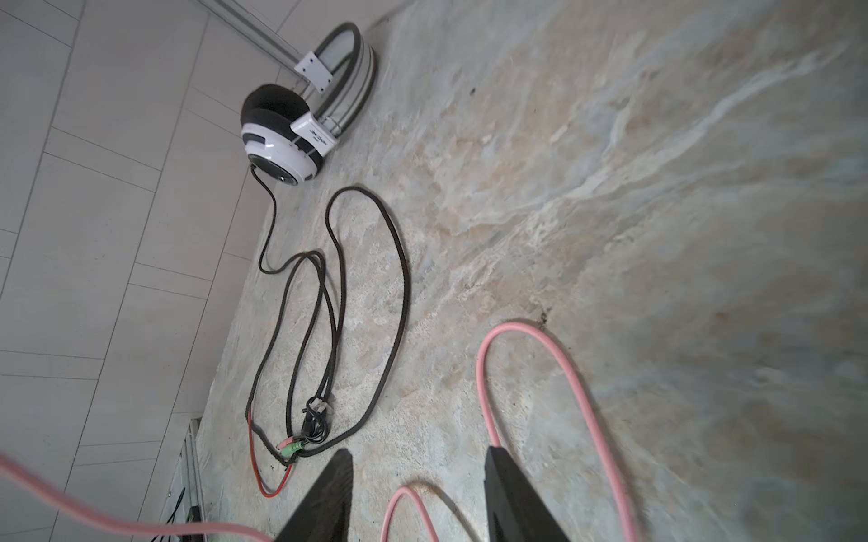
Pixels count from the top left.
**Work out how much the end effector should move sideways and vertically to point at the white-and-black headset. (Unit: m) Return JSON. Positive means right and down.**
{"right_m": -0.154, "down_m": -0.086}

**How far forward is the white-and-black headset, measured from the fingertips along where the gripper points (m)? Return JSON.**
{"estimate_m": 0.364}

